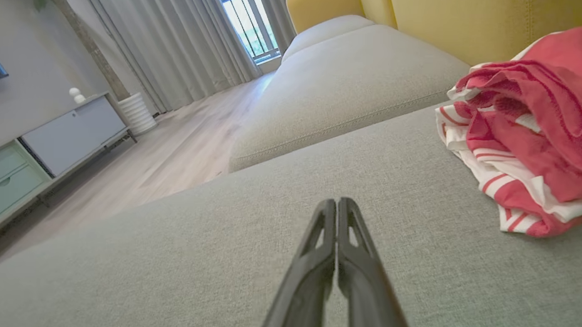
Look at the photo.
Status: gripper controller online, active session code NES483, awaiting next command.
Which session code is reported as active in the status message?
NES483

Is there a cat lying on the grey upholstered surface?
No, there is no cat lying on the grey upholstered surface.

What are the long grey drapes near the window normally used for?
They are normally used to block light and provide privacy at a window.

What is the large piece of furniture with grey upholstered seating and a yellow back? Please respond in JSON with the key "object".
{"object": "sofa"}

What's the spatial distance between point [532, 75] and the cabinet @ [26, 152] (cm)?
about 263.0 cm

